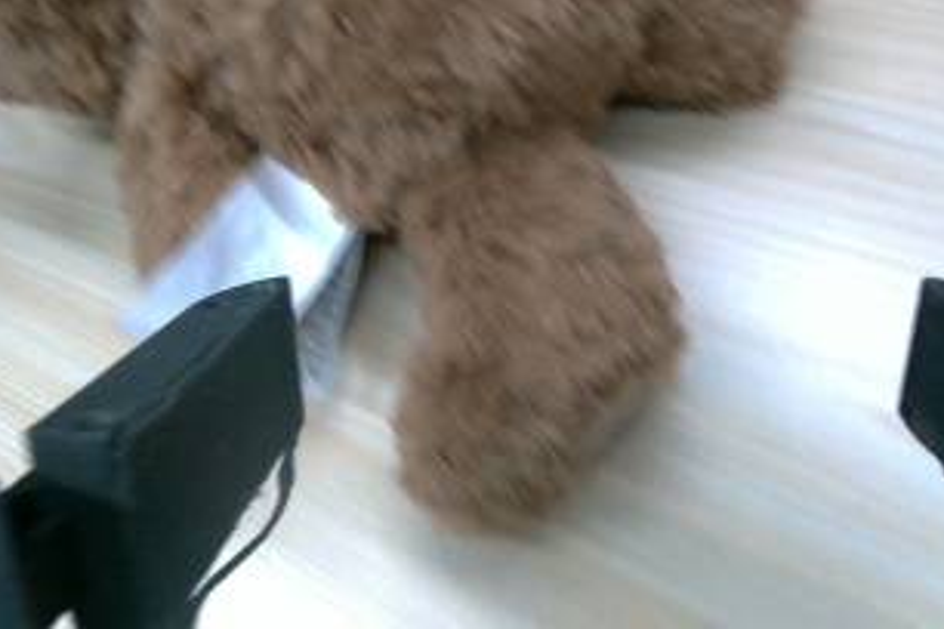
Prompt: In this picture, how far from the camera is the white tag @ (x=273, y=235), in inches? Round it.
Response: 8 inches

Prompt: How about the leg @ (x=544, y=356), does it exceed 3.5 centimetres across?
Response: yes

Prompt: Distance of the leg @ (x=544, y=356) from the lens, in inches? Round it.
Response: 6 inches

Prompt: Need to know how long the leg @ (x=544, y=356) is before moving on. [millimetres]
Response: 98 millimetres

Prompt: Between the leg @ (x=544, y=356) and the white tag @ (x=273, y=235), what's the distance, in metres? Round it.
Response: 0.09 metres

